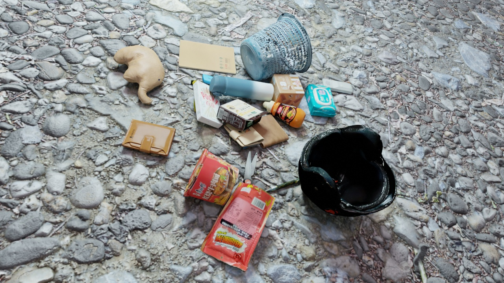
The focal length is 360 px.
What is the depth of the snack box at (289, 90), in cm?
128.0
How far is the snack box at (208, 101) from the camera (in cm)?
116.5
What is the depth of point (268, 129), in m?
1.18
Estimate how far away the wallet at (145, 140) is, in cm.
105.2
